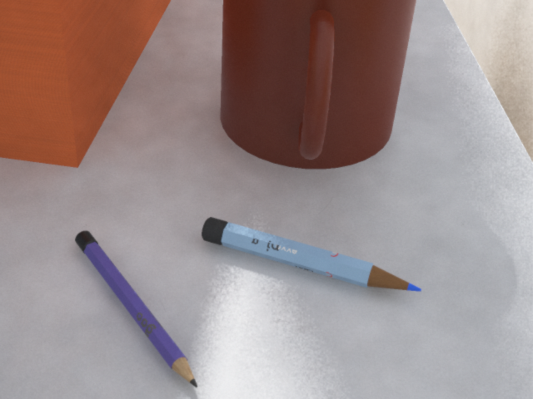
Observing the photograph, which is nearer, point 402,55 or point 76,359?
point 76,359

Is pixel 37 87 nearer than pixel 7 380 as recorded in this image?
No

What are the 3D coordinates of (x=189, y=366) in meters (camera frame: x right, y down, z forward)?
(-0.027, 0.059, 0.283)

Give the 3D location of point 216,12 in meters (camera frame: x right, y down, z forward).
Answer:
(-0.031, -0.118, 0.509)

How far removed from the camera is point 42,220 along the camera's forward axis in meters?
0.346

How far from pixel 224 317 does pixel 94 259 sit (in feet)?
0.190

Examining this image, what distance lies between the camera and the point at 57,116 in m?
0.359

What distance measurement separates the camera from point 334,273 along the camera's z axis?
322mm

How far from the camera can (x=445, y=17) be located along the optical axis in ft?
1.717

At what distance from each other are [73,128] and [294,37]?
0.107 metres

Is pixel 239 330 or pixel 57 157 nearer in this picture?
pixel 239 330

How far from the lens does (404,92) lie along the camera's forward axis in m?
0.446

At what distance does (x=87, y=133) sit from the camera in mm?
384

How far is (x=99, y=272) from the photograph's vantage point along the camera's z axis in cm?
31.8

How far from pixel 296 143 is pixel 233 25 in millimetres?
62

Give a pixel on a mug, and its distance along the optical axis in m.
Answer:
(280, 77), 0.358 m

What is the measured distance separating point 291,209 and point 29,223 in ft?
0.373

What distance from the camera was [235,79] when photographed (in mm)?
378
